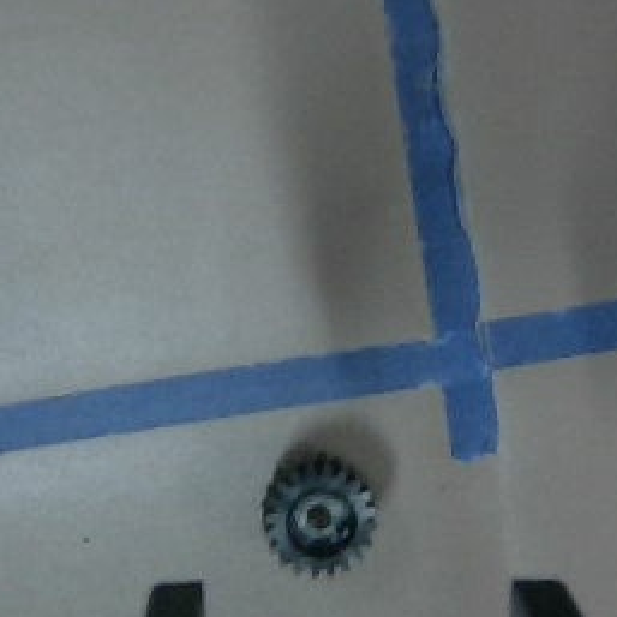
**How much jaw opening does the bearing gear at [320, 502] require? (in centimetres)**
Something like 2.2 centimetres.

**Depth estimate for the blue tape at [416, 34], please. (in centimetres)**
Maybe 20.3 centimetres.

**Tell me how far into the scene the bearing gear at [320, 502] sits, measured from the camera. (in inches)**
Its depth is about 8.7 inches.

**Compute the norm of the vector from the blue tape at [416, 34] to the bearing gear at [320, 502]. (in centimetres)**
Around 9.3 centimetres, point to point.

